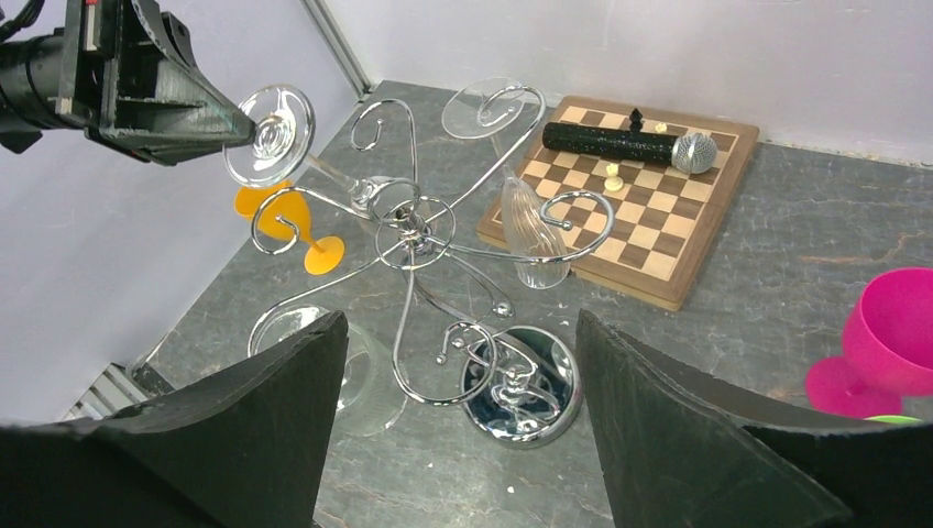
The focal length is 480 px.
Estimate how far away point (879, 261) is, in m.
0.52
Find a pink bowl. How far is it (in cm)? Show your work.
Location: (889, 325)
Opposite edges: (887, 273), (887, 389)
Size in pixels = 389 - 273 = 116 px
Real size ~ 8.7 cm
Depth = focal length * real size / size in pixels = 480 * 8.7 / 116 = 36.0 cm
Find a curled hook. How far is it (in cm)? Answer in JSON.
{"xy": [386, 101], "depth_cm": 94.0}
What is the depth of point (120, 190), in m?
0.74
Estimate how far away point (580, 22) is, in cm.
66.3
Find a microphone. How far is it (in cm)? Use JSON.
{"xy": [688, 153], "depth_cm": 58.4}
